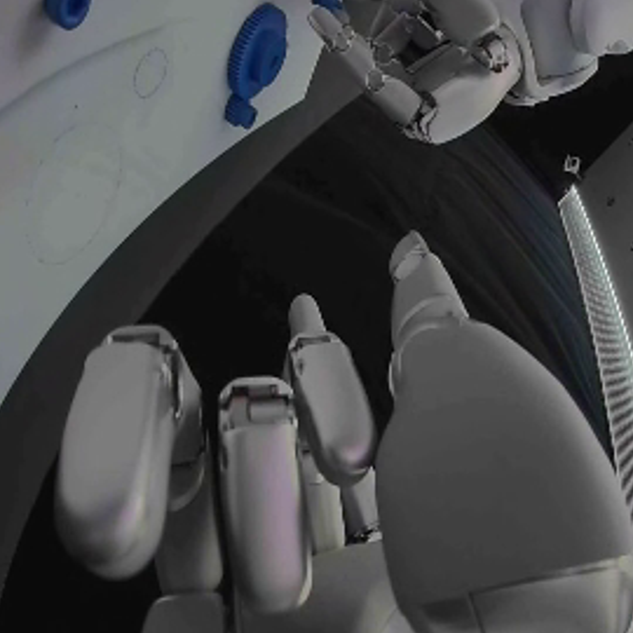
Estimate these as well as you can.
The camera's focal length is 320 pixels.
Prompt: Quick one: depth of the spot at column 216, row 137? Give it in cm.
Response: approx. 24.8cm

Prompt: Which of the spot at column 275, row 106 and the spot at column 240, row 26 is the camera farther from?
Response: the spot at column 275, row 106

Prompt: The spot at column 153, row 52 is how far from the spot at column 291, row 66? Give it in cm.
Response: approx. 18.0cm

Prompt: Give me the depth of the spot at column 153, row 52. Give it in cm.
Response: approx. 14.6cm

